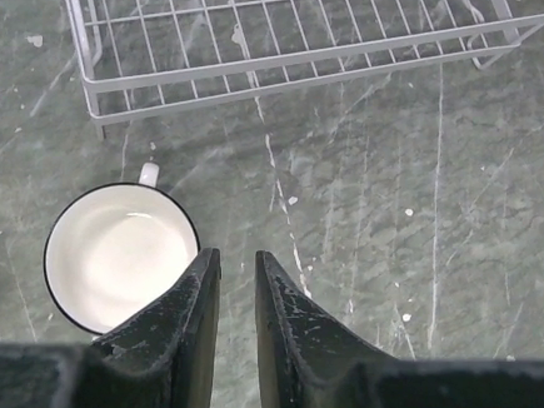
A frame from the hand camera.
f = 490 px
[request] Give the depth of the surface at (392, 94) relative to the camera. Give it in mm. A rough figure will do. Return JSON.
[reply] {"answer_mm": 488}
[request] Give the depth of the surface at (66, 326) relative to the camera. Give it in mm. A rough figure will do. Return JSON.
[reply] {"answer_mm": 360}
[request] Give the depth of the surface at (21, 178) relative to the camera. Give it in mm. A rough figure will do. Return JSON.
[reply] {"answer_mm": 375}
[request] Give the depth of the surface at (84, 229) relative to the camera. Give it in mm. A rough figure will do. Return JSON.
[reply] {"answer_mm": 362}
[request] Give the depth of the surface at (150, 154) relative to the camera. Give it in mm. A rough figure will do. Return JSON.
[reply] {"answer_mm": 408}
[request] Give the depth of the surface at (216, 158) relative to the camera. Give it in mm. A rough figure will do. Return JSON.
[reply] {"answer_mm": 423}
[request] Estimate the distance between the camera and the surface at (130, 240). Give it in mm. A rough figure will do. Return JSON.
[reply] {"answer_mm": 381}
